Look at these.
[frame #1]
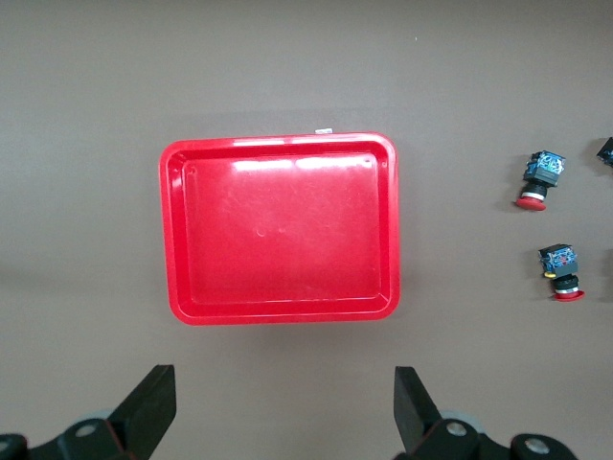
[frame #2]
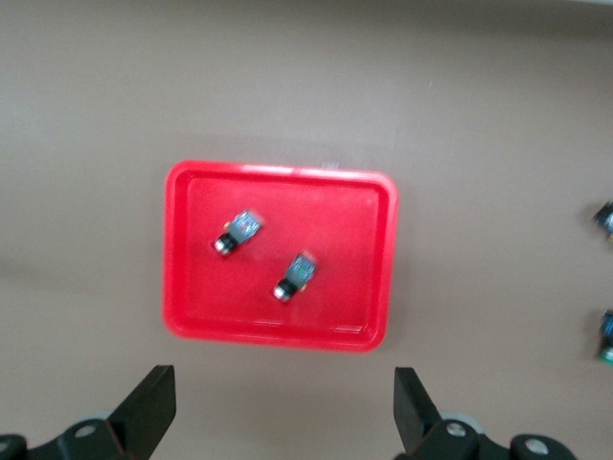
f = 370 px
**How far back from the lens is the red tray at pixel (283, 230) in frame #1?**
It's about 22.1 inches away.

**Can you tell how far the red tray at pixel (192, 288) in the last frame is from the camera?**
Somewhere near 23.1 inches.

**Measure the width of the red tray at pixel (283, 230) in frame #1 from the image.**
I'd say 13.2 inches.

